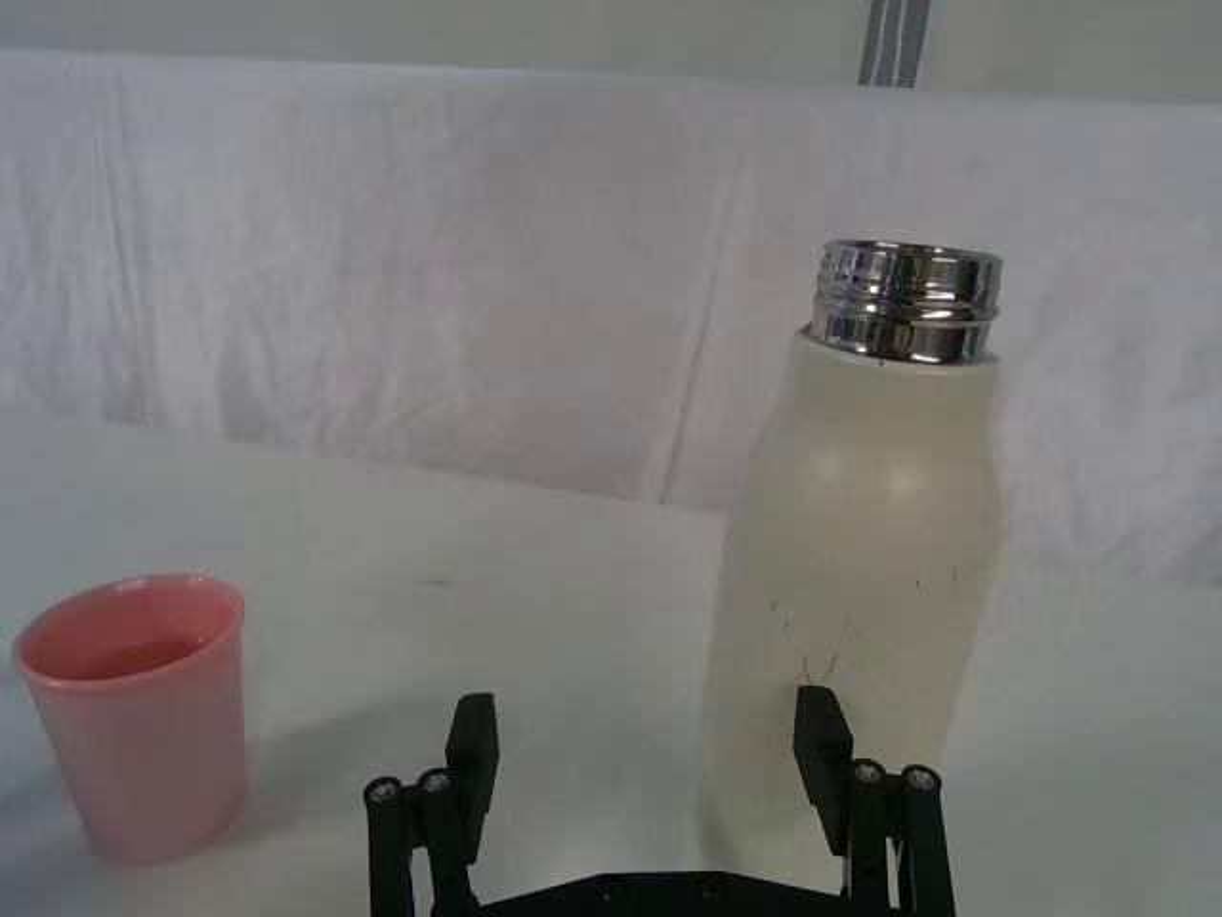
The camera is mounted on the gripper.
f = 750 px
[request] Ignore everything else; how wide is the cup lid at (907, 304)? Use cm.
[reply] Just about 2.4 centimetres.
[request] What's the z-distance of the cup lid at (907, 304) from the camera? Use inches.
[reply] Close to 6.0 inches.
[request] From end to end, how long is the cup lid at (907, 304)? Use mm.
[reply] About 37 millimetres.
